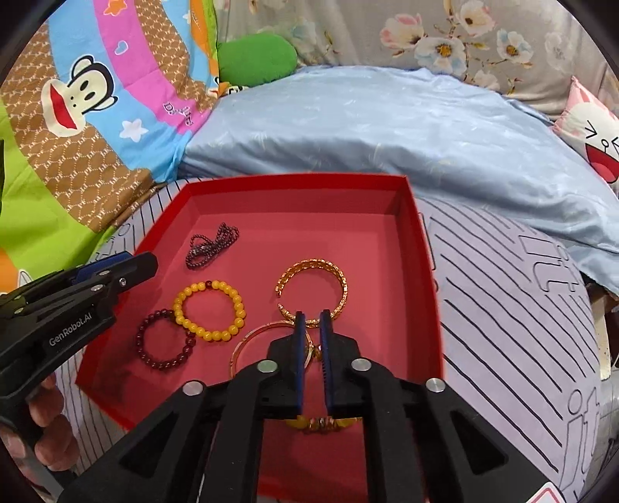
Give the depth of the spot at pixel 172,291 relative to the camera. (Unit: m) Digits only.
Answer:
0.204
Does the spot at pixel 481,112 or the spot at pixel 311,195 sit farther from the camera?
Answer:
spot at pixel 481,112
Is the spot at pixel 137,146 or is the spot at pixel 111,293 the farther one from the camera?
Answer:
spot at pixel 137,146
Estimate the distance from the camera to the spot at pixel 291,85. (Unit: m) Digits only.
Answer:
0.615
